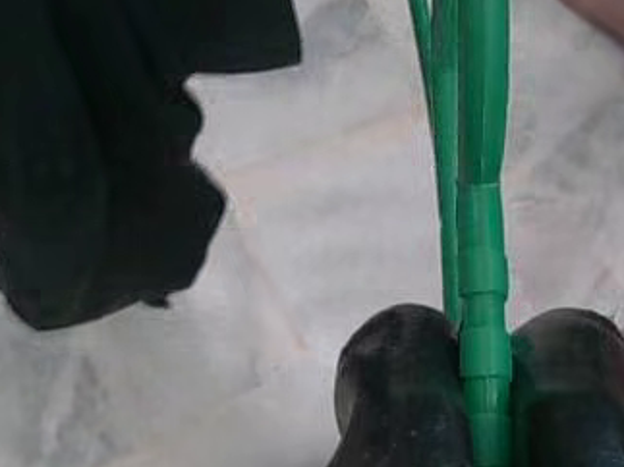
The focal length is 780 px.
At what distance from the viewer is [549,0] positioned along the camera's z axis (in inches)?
41.04

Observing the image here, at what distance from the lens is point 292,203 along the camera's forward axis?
89.4 cm

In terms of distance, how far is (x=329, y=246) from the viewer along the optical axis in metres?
0.877

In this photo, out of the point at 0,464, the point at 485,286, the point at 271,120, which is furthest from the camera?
the point at 271,120

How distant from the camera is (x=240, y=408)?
0.798 metres

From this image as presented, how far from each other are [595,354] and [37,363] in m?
0.785

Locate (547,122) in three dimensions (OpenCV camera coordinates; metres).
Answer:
(0.298, -0.139, 0.968)

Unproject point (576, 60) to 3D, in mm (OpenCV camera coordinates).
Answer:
(348, -226, 1010)

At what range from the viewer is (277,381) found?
0.810 meters

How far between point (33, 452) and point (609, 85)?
80.7 centimetres

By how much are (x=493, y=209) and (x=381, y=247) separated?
0.797 meters

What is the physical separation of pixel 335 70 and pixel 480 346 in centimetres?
91.1

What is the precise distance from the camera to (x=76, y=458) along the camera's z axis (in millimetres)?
761

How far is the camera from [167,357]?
0.810m

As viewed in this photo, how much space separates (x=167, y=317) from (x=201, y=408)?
103mm

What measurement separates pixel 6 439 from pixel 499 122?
2.537 feet

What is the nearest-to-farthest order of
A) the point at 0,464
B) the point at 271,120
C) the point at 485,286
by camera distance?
1. the point at 485,286
2. the point at 0,464
3. the point at 271,120

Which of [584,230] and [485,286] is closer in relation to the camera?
[485,286]

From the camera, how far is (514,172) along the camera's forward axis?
3.069 feet

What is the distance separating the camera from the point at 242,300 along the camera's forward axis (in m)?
0.845

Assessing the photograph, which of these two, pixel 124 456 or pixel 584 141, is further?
pixel 584 141

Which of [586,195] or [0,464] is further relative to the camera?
[586,195]

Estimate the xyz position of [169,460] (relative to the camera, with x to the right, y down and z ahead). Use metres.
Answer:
(-0.142, 0.227, 0.771)
